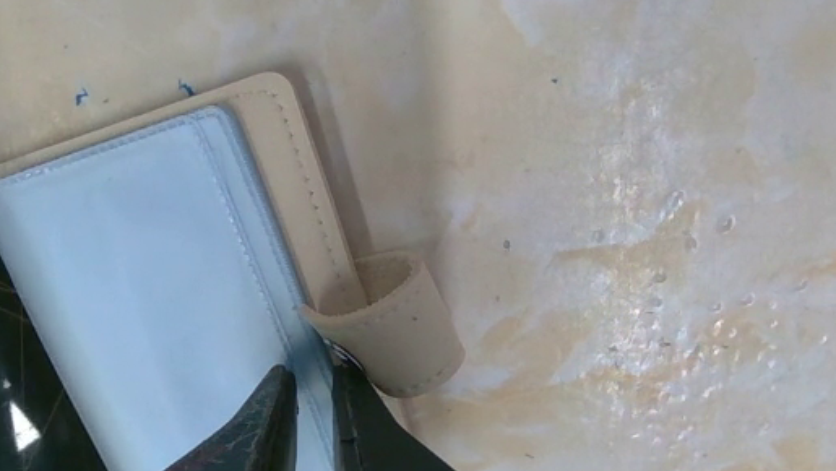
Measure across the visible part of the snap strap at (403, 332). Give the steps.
Physical span ≈ 2.5 cm
Edge pixels: (366, 290), (446, 381)
Span in the image = √((446 - 366)² + (381 - 290)²) = 121 px
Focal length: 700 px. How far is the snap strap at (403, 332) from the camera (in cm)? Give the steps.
Distance from the camera = focal length × physical span / span in the image = 700 × 2.5 / 121 = 14.5 cm
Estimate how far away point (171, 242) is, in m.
0.145
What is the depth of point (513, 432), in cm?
15.4
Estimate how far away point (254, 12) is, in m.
0.133
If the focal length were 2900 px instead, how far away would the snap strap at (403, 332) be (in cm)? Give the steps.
Distance from the camera = focal length × physical span / span in the image = 2900 × 2.5 / 121 = 59.9 cm
